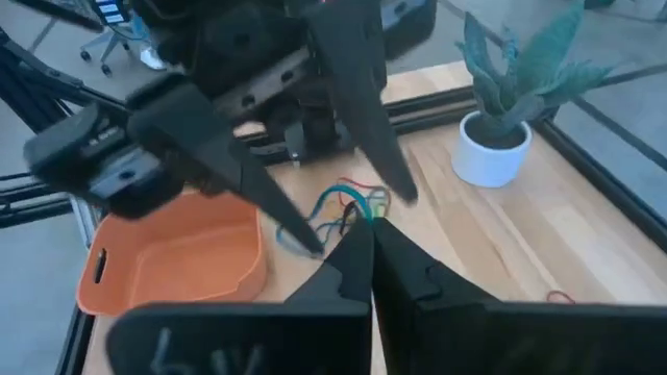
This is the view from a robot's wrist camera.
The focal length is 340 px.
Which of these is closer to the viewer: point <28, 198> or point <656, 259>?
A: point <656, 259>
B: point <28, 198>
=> A
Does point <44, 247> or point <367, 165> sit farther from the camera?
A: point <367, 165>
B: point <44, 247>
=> B
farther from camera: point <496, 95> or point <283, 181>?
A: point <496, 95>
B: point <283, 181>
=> B
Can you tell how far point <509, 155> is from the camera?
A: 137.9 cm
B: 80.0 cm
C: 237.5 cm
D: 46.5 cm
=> D
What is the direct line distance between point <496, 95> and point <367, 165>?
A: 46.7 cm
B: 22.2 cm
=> B
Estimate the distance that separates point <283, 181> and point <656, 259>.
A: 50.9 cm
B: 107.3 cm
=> A
